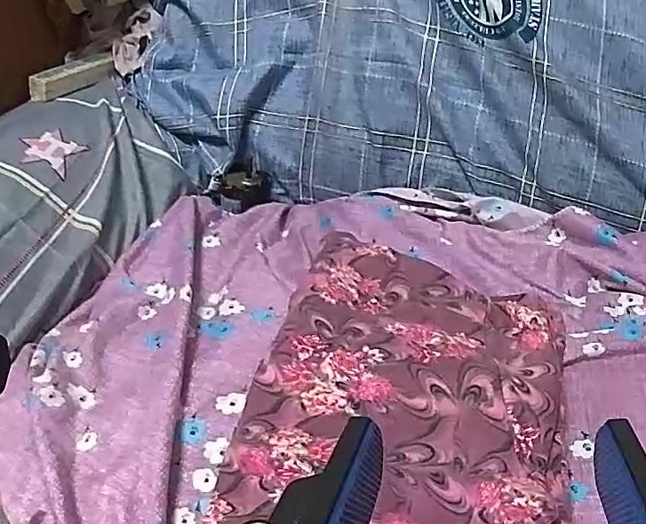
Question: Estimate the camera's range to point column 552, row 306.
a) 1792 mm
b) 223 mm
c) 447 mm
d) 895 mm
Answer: c

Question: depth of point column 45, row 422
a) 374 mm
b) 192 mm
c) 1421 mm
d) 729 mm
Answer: a

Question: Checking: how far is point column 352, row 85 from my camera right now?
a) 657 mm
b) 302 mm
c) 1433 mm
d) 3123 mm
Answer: a

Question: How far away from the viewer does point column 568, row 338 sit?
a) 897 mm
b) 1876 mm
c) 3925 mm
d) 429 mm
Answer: d

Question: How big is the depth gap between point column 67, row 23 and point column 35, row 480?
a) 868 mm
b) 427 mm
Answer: b

